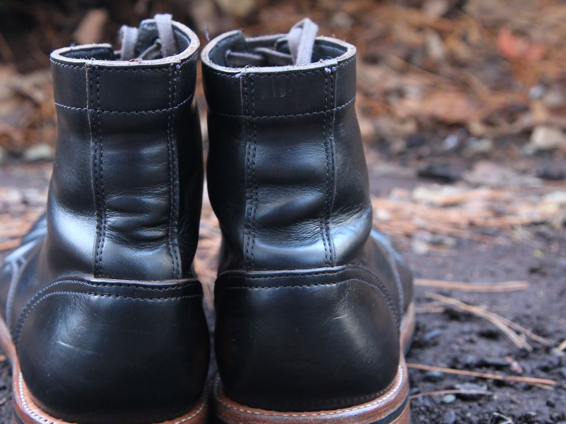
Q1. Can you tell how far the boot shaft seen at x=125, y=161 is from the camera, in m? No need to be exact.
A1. 0.40 meters

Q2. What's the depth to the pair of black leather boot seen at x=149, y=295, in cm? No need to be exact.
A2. 40 centimeters

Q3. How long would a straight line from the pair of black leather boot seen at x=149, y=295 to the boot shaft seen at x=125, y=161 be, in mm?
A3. 52 millimeters

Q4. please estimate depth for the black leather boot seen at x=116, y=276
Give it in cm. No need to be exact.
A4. 40 centimeters

